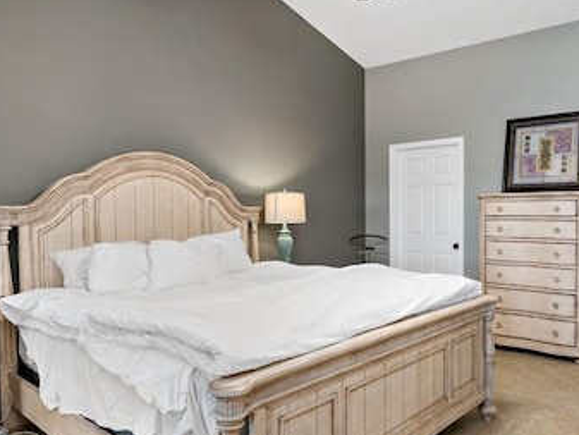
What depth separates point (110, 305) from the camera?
2400 millimetres

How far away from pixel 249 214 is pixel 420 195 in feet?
6.80

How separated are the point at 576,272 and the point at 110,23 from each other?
4.07 metres

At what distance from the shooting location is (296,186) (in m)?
5.17

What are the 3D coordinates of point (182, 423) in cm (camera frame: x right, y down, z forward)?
(-36, 70, 178)

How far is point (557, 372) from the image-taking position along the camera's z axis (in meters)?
3.98

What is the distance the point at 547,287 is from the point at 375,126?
2.61m

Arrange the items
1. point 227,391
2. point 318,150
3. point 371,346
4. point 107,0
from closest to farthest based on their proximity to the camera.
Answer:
point 227,391, point 371,346, point 107,0, point 318,150

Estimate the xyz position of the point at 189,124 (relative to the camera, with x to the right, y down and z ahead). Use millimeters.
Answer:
(-809, -758, 4312)

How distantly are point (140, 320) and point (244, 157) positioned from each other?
2877 mm

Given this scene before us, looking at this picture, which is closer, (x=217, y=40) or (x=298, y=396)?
(x=298, y=396)

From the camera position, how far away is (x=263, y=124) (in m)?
4.86

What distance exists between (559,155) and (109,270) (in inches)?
153

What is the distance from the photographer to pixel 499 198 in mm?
4540

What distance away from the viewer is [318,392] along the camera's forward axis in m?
1.97

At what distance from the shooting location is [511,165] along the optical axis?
4850mm

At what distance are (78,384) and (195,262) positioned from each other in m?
1.28

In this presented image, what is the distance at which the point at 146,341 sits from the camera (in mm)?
1964

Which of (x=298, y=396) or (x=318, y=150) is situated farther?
(x=318, y=150)

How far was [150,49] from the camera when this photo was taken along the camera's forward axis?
4066 millimetres

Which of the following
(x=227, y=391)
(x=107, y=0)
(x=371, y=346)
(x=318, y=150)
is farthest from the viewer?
(x=318, y=150)

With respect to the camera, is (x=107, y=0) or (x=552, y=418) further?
(x=107, y=0)

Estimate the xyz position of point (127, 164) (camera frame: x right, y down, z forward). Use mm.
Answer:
(-1151, -381, 3793)
